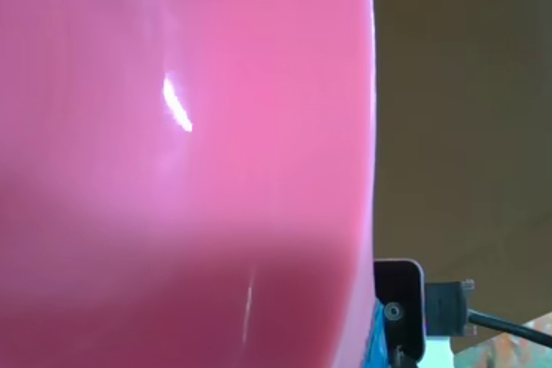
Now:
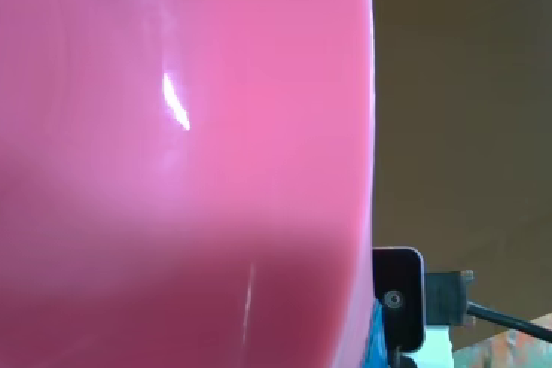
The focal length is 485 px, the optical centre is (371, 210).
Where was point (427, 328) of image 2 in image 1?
[428, 339]
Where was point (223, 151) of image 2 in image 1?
[220, 169]
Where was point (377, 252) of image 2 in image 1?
[377, 263]
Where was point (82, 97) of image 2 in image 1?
[80, 119]
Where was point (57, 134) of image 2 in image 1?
[57, 156]
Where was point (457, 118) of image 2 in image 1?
[453, 121]
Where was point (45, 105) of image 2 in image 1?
[44, 128]
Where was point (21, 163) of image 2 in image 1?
[22, 185]
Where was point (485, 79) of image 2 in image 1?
[480, 81]
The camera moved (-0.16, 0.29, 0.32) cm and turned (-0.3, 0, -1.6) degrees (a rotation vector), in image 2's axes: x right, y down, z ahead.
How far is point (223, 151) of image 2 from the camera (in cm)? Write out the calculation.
In image 1: (220, 169)
Lens distortion: small
Without the rotation = (220, 169) rotated by (0.3, 0, 1.6) degrees = (221, 162)
Shift in y = 162 − 151 = 11 px
Pixels from centre = 162 − 210 = -48 px
Depth = (focal length × move down − pixels from centre × move ahead) / shift = (485 × 0.29 − (-48) × 0.32) / 11 = (140.65 − (-15.36)) / 11 = 156.01 / 11 = 14.2 cm
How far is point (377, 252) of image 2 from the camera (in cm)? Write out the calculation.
In image 1: (377, 263)
Lens distortion: small
Without the rotation = (377, 263) rotated by (0.3, 0, 1.6) degrees = (376, 261)
Shift in y = 261 − 252 = 9 px, too small to triangulate
Depth by eye ≈ 19.8 cm
